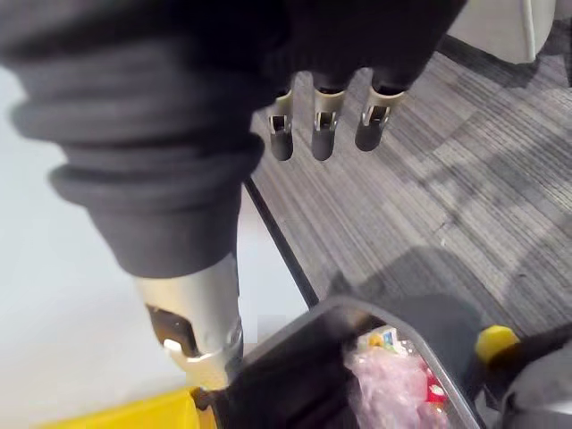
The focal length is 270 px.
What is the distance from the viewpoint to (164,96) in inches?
1.62

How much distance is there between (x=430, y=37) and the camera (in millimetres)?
68

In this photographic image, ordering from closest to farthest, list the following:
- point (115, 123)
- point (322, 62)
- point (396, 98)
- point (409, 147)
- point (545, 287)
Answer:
point (115, 123)
point (322, 62)
point (396, 98)
point (545, 287)
point (409, 147)

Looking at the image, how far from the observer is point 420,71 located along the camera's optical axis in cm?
9.0

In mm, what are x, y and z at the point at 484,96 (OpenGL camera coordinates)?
(406, 250, -536)

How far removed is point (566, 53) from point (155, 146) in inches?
28.94

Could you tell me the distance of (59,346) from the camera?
0.338 meters

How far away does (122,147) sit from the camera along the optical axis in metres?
0.044

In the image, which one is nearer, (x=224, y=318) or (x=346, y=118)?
(x=224, y=318)

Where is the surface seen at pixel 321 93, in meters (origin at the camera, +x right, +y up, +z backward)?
(0.021, 0.065, -0.137)

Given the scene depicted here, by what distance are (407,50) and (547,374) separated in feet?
1.120

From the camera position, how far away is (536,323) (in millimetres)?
453

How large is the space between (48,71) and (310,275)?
0.737 meters

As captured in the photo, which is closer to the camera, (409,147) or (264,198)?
(409,147)

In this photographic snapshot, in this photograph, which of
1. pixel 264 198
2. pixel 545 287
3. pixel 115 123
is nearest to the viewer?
pixel 115 123

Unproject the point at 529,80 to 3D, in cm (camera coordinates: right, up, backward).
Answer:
(46.2, 26.1, -49.4)

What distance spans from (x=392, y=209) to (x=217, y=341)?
24.21 inches

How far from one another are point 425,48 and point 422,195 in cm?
57.6

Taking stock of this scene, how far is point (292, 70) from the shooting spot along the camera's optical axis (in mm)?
63

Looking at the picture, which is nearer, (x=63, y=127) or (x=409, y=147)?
(x=63, y=127)

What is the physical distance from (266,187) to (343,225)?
1.033 ft

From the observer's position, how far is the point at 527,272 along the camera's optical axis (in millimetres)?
463

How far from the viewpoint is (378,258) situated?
62.7cm
